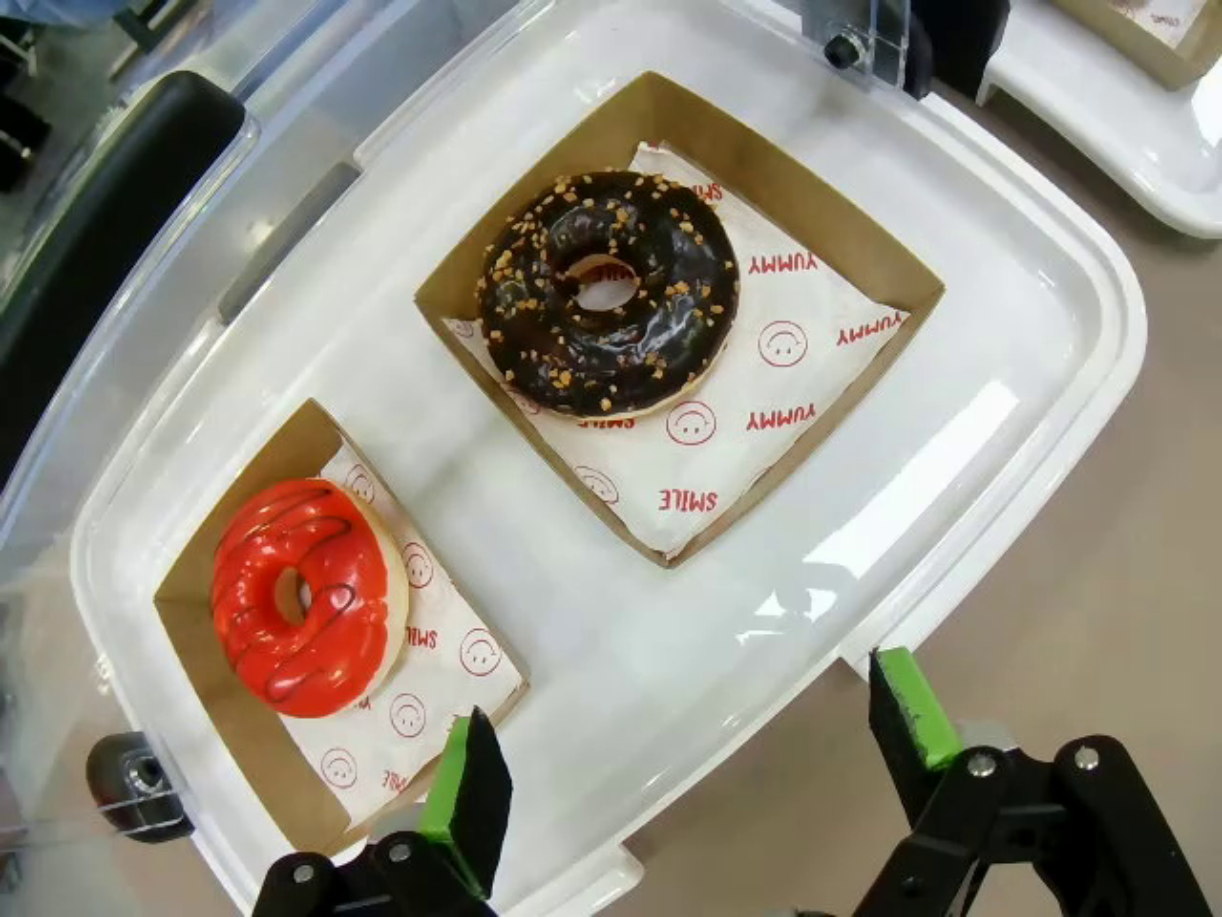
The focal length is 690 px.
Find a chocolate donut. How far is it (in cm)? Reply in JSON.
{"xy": [579, 362], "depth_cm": 23.4}
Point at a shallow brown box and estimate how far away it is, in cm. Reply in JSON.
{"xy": [294, 797], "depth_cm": 23.6}
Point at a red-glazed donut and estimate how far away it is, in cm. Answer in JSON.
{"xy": [312, 667], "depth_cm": 22.7}
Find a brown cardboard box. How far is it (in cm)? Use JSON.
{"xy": [652, 109], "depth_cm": 25.9}
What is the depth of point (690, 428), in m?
0.246
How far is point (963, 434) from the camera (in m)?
0.228
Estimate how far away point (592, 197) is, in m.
0.239
